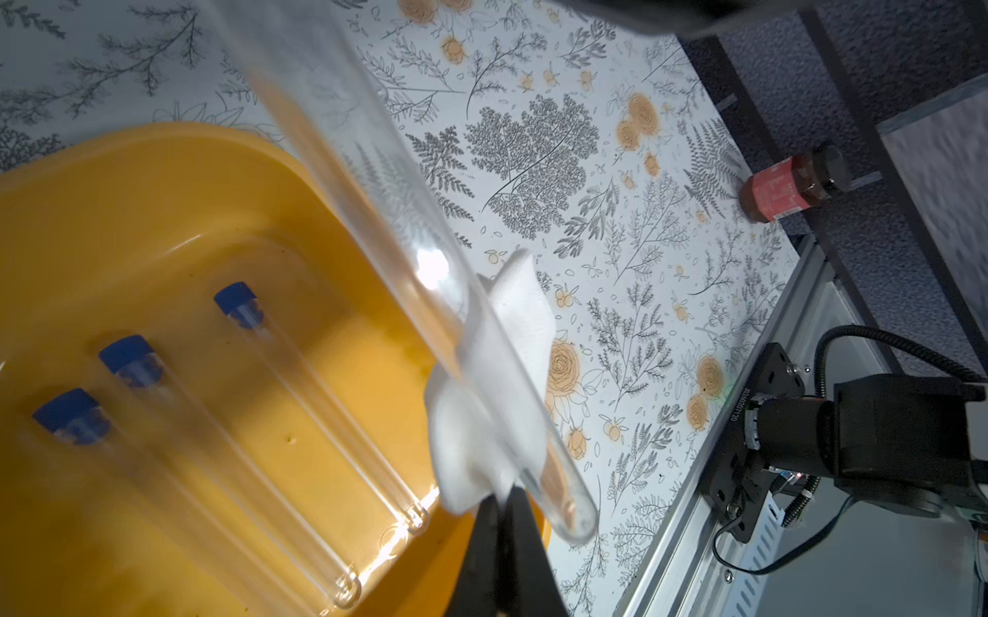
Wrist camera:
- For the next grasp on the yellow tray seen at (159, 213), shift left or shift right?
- left
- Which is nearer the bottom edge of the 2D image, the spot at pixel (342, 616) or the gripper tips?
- the spot at pixel (342, 616)
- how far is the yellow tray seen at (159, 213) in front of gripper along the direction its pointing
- 9.5cm
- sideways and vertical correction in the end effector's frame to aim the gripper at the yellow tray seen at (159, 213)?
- 15.3cm to the left, 5.3cm up
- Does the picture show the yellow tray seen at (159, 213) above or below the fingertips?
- above
